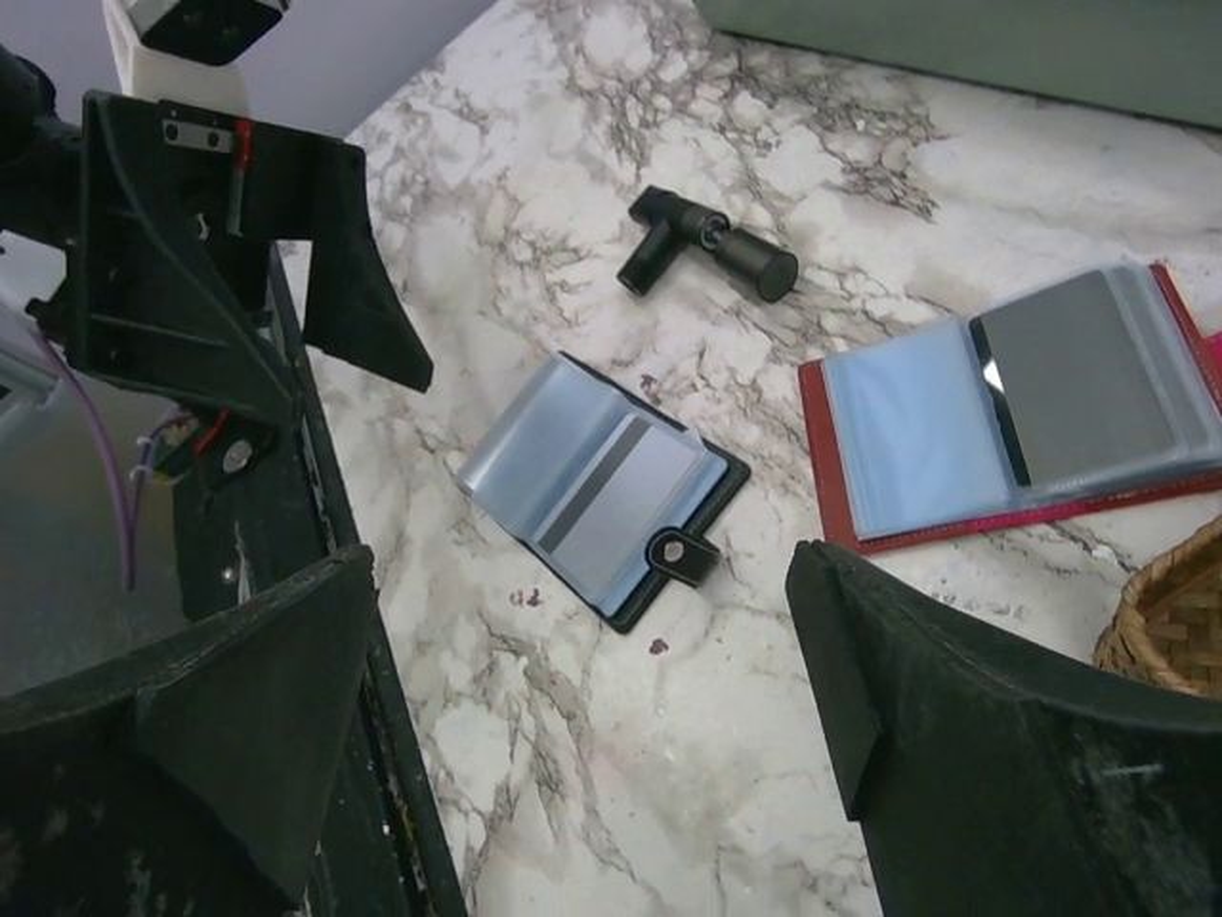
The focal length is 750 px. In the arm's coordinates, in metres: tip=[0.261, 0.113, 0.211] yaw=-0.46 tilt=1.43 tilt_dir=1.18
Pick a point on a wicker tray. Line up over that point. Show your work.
Wicker tray: at (1180, 629)
Going straight down, the gripper lands at: (818, 737)
Offset right in the image ≈ 0.132 m
Offset up in the image ≈ 0.022 m
Image right, in the arm's axes = (cos(yaw), sin(yaw)) = (cos(-0.46), sin(-0.46)) = (0.896, -0.444)
Image up, in the arm's axes = (-sin(yaw), cos(yaw)) = (0.444, 0.896)
Move = offset right × image right + offset up × image up = 0.132 × (0.896, -0.444) + 0.022 × (0.444, 0.896) = (0.128, -0.039) m
Target = tip + move = (0.261, 0.113) + (0.128, -0.039) = (0.389, 0.074) m
Length of the move = √(0.128² + (-0.039)²) = 0.134 m
Lined up before the move (within 0.02 m)? 0.134 ≥ 0.02, so no
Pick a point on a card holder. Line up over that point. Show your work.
Card holder: at (608, 491)
Going straight down, the gripper lands at: (818, 737)
Offset right in the image ≈ -0.089 m
Offset up in the image ≈ 0.129 m
Image right, in the arm's axes = (cos(yaw), sin(yaw)) = (cos(-0.46), sin(-0.46)) = (0.896, -0.444)
Image up, in the arm's axes = (-sin(yaw), cos(yaw)) = (0.444, 0.896)
Move = offset right × image right + offset up × image up = -0.089 × (0.896, -0.444) + 0.129 × (0.444, 0.896) = (-0.022, 0.155) m
Target = tip + move = (0.261, 0.113) + (-0.022, 0.155) = (0.239, 0.268) m
Length of the move = √((-0.022)² + 0.155²) = 0.157 m
Lined up before the move (within 0.02 m)? 0.157 ≥ 0.02, so no
